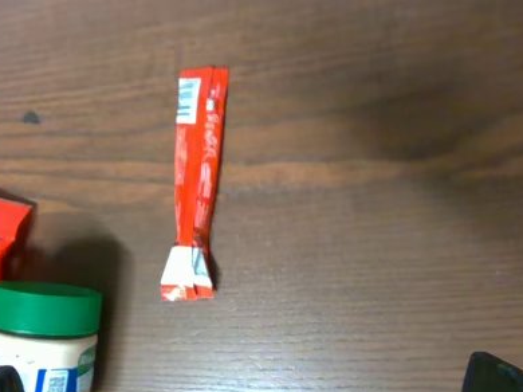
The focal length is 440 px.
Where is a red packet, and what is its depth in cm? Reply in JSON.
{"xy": [187, 279], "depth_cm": 27.2}
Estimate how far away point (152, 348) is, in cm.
28.8
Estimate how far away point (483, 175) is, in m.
0.247
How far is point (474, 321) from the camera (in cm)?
24.3
